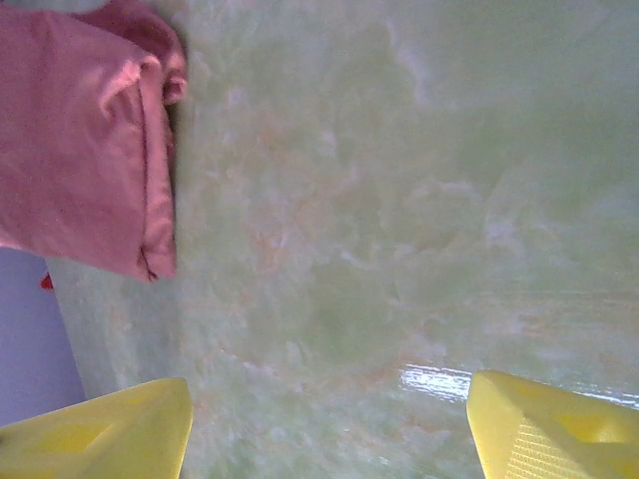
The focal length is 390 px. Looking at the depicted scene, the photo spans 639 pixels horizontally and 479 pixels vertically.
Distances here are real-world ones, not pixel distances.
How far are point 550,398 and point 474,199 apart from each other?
3.90 inches

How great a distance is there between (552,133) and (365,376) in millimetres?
154

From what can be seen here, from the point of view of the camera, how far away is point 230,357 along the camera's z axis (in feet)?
1.04

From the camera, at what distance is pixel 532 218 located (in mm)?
146

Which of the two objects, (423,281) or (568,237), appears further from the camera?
(423,281)

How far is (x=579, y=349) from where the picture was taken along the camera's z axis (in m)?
0.14

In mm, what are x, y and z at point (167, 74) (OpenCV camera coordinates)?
(-107, -114, 265)

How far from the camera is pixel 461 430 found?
7.37 inches

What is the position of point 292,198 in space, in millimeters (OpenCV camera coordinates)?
(-18, -25, 229)

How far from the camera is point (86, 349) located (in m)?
0.60

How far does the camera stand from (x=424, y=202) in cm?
17.4

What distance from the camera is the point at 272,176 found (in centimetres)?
23.6

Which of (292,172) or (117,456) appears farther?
(292,172)

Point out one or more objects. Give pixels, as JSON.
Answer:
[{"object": "pink shirt", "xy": [85, 140]}]

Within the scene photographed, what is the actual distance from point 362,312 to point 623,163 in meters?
0.13

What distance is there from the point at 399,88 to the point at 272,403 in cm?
23.6

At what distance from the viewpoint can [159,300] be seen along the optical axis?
0.38 m

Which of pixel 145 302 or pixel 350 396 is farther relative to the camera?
pixel 145 302
